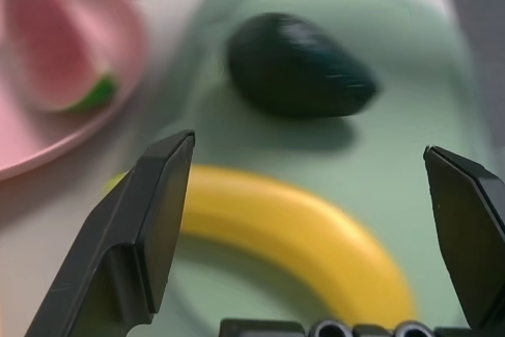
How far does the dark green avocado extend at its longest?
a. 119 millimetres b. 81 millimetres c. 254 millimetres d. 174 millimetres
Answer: b
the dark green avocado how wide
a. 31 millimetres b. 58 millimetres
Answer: b
